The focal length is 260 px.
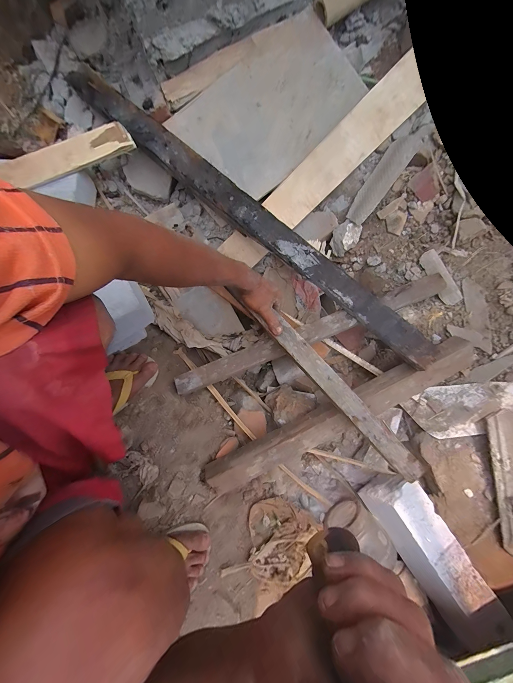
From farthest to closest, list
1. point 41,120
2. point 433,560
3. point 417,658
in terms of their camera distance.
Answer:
point 41,120 → point 433,560 → point 417,658

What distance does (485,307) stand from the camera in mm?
547

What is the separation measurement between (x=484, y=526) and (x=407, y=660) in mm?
630

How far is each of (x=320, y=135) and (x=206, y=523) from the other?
930mm

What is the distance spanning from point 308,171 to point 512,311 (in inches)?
21.32

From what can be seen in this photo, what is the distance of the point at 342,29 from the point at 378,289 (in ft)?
2.330

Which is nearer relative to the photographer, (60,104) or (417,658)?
(417,658)

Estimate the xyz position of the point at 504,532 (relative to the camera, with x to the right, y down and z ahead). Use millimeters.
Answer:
(481, 372, 500)

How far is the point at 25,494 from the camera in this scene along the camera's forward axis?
21.5 centimetres

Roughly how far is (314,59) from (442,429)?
0.925m

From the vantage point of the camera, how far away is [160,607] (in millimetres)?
163

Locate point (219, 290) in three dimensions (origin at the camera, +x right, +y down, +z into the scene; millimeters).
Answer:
(-90, -123, 619)

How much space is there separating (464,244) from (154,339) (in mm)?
726

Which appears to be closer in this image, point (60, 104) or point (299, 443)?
point (299, 443)

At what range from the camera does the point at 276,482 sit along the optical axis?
588 millimetres

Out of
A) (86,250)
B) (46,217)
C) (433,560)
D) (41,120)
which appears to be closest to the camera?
(46,217)

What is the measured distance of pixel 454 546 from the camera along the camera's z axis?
0.481 meters

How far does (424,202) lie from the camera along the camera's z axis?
0.592 metres

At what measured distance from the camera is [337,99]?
25.15 inches

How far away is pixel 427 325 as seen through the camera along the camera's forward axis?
57.8 centimetres

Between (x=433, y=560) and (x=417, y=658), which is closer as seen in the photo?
(x=417, y=658)

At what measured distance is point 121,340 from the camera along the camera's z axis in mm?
488

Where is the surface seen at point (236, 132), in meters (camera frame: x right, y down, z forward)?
(-0.052, -0.535, 0.658)
